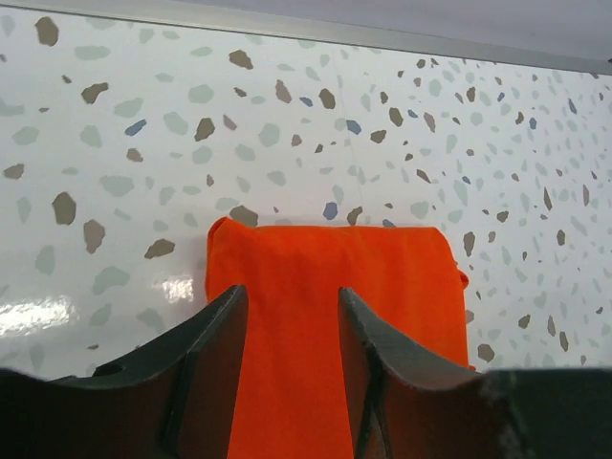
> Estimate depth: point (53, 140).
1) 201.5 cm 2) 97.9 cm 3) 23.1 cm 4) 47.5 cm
3)
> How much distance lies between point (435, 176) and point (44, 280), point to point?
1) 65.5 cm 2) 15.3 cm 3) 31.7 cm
3)
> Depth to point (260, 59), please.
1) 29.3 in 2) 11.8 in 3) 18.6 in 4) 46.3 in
2)
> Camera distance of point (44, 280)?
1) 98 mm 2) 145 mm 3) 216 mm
3)
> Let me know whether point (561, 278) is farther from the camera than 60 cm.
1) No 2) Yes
1)
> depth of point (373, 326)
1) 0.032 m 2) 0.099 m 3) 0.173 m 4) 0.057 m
2)
